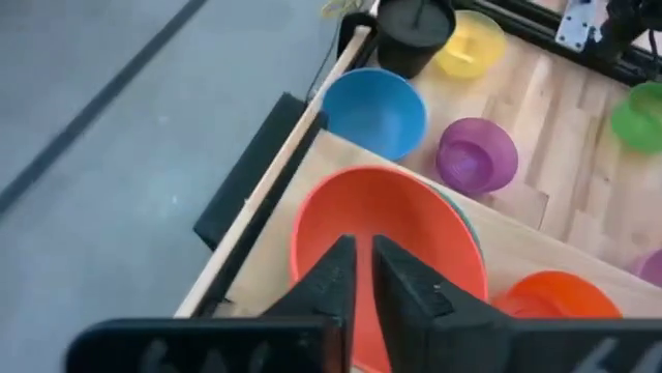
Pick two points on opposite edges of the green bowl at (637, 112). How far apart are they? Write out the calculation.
Real size ≈ 10.2 cm
Opposite edges: (636, 86), (636, 149)
Apparent size = 149 - 86 = 63 px
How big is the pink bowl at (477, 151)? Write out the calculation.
Real size ≈ 11.4 cm
Opposite edges: (437, 156), (517, 156)
Apparent size = 517 - 437 = 80 px
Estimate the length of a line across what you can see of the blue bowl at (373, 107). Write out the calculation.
Real size ≈ 14.7 cm
Opposite edges: (330, 87), (424, 133)
Apparent size = sqrt((424 - 330)^2 + (133 - 87)^2) = 105 px
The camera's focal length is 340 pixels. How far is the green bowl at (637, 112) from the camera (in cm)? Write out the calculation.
Depth = focal length * real size / apparent size = 340 * 10.2 / 63 = 55.0 cm
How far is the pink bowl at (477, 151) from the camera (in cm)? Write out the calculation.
Depth = focal length * real size / apparent size = 340 * 11.4 / 80 = 48.5 cm
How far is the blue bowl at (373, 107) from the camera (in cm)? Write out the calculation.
Depth = focal length * real size / apparent size = 340 * 14.7 / 105 = 47.6 cm
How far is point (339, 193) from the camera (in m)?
0.270
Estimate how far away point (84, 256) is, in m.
1.270
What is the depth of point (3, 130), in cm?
140.3
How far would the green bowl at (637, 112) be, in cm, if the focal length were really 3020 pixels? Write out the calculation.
Depth = focal length * real size / apparent size = 3020 * 10.2 / 63 = 489.0 cm
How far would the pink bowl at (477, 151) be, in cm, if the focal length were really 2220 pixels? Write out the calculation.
Depth = focal length * real size / apparent size = 2220 * 11.4 / 80 = 316.4 cm
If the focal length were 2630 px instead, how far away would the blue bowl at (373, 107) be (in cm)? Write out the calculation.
Depth = focal length * real size / apparent size = 2630 * 14.7 / 105 = 368.2 cm
